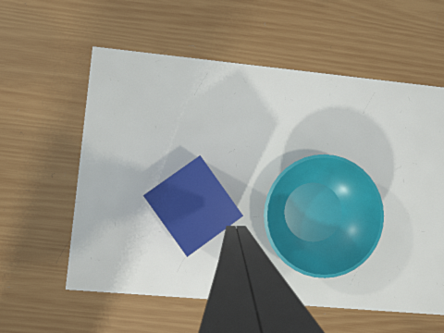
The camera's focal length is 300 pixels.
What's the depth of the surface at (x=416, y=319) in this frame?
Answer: 301 mm
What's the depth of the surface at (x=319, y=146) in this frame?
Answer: 300 mm
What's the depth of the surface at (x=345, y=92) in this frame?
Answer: 303 mm
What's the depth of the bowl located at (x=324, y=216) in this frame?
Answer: 294 mm
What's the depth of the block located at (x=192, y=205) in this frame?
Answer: 236 mm
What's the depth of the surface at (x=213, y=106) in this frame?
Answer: 295 mm
